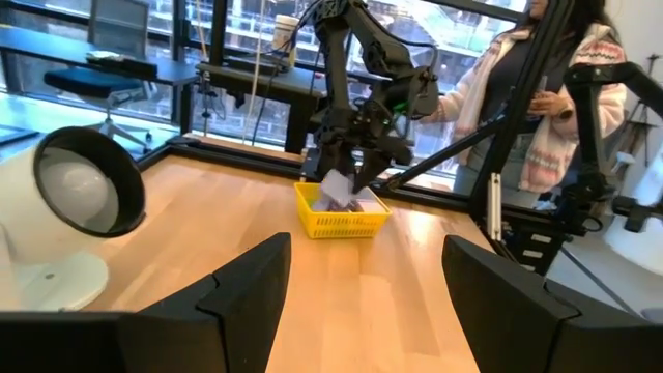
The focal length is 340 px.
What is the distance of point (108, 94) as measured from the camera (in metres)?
2.375

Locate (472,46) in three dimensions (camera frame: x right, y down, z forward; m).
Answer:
(1.370, -1.423, 3.298)

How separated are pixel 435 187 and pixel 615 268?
8.930 feet

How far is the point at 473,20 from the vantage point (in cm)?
319.9

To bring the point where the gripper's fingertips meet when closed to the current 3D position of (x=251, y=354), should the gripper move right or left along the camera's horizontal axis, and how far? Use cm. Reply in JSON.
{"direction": "left", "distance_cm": 2.8}

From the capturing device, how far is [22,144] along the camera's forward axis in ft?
8.109

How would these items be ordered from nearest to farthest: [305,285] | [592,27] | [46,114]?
[305,285]
[592,27]
[46,114]

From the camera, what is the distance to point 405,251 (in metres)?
0.589

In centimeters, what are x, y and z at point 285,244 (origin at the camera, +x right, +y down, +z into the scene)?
(-1.4, 1.6, 9.8)

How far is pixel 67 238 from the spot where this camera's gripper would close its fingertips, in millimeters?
298

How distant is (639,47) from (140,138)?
442.5 cm

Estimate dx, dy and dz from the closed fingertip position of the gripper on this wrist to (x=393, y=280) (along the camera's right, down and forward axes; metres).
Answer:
(0.078, 0.118, 0.397)

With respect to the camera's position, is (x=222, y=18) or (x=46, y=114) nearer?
(x=222, y=18)

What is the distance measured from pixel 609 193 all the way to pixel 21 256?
100.1 centimetres

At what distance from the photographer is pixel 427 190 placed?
0.837 m

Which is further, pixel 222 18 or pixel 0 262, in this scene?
pixel 222 18

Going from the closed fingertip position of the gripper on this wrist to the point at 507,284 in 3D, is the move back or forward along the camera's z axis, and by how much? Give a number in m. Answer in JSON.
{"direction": "back", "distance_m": 0.038}

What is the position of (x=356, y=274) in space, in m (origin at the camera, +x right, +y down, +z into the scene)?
(0.033, 0.126, 0.504)

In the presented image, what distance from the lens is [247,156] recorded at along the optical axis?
809mm

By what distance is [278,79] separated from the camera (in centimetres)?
117.6

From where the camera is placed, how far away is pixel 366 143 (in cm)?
56.1

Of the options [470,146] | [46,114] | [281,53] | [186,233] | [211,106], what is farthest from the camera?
[46,114]

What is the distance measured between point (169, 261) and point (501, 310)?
1.491 feet

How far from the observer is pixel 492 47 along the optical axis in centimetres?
133.7

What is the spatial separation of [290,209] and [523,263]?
0.605m

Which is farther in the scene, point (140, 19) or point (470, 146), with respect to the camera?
point (140, 19)

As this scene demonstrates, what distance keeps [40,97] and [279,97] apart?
341.2cm
